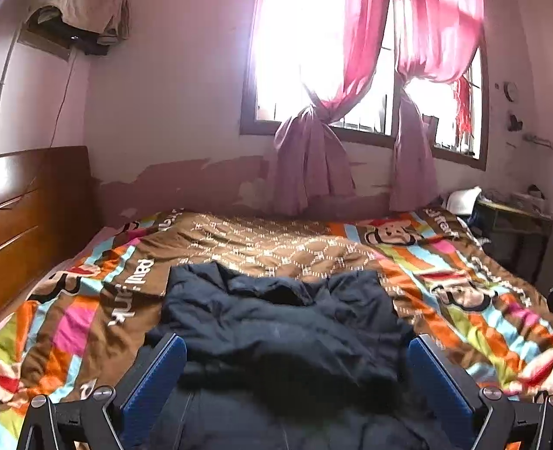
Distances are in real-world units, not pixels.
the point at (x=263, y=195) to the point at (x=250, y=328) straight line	111.9 centimeters
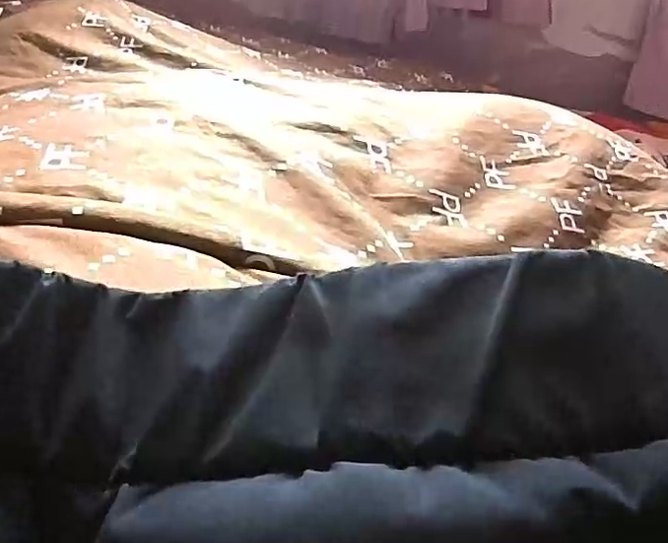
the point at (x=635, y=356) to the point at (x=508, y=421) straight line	3.2 centimeters
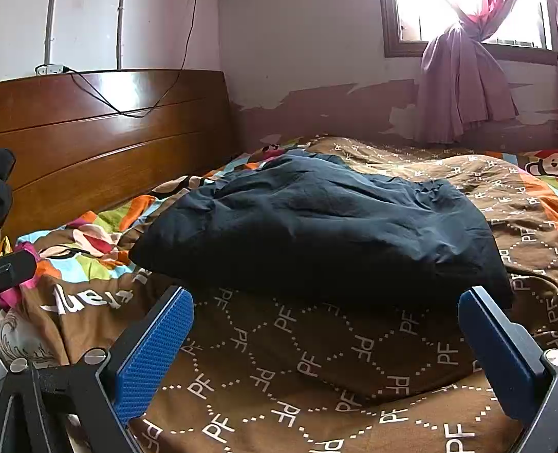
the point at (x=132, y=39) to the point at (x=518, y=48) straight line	177.8 centimeters
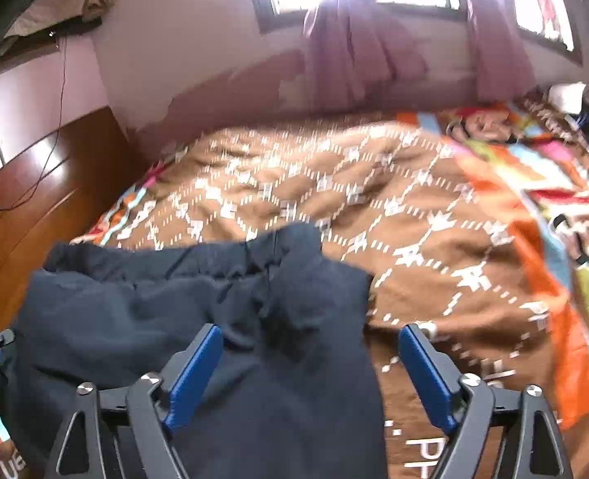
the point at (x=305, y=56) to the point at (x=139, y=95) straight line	86.4 centimeters
